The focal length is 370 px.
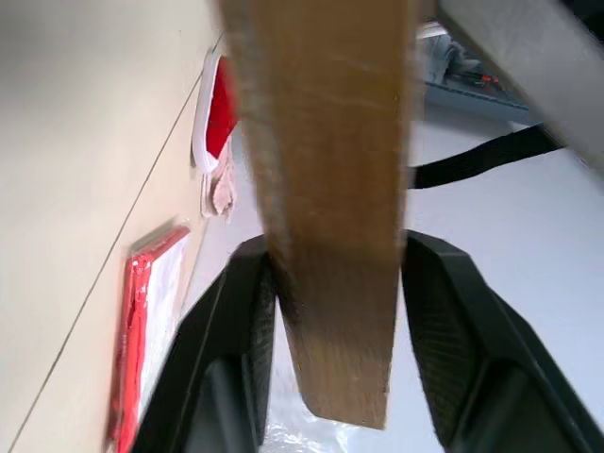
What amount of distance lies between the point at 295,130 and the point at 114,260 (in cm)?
27.2

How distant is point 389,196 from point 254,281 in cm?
3.1

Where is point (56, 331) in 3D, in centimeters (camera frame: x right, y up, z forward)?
(-14.5, -6.3, 22.1)

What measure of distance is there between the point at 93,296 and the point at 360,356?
0.233 metres

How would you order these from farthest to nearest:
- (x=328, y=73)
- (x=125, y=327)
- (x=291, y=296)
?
(x=125, y=327)
(x=291, y=296)
(x=328, y=73)

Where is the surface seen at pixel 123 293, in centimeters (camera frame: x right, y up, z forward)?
(-15.0, -5.8, 31.9)

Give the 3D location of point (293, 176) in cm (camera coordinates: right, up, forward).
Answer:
(-0.1, 0.9, 6.9)

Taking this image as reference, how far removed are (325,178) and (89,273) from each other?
0.237 m

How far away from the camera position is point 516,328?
0.063m

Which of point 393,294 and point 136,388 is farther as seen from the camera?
point 136,388

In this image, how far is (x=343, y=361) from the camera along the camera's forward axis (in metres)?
0.100

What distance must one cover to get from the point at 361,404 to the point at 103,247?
22.6cm

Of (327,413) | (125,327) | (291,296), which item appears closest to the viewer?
(291,296)

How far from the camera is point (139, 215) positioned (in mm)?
329

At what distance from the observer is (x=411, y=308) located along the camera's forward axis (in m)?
0.092

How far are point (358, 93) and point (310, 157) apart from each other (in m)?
0.013

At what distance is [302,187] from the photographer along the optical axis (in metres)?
0.069

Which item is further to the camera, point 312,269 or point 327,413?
point 327,413

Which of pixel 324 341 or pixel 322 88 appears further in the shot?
pixel 324 341

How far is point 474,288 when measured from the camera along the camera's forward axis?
0.068 meters

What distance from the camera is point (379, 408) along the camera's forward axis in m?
0.117

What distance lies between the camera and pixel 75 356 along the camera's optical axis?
253 mm

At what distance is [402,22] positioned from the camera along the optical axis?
0.055 metres
